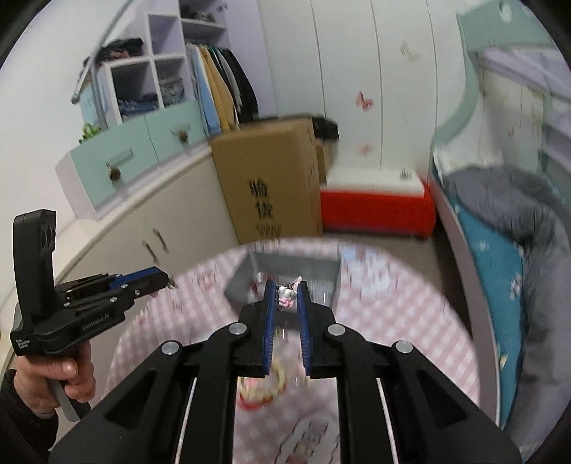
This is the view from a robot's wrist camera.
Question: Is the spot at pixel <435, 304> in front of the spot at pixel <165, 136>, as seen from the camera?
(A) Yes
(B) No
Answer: (A)

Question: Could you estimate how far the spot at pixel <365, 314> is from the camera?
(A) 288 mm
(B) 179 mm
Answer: (A)

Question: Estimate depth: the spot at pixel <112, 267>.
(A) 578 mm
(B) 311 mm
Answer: (A)

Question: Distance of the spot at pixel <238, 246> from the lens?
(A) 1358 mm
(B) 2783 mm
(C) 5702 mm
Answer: (A)

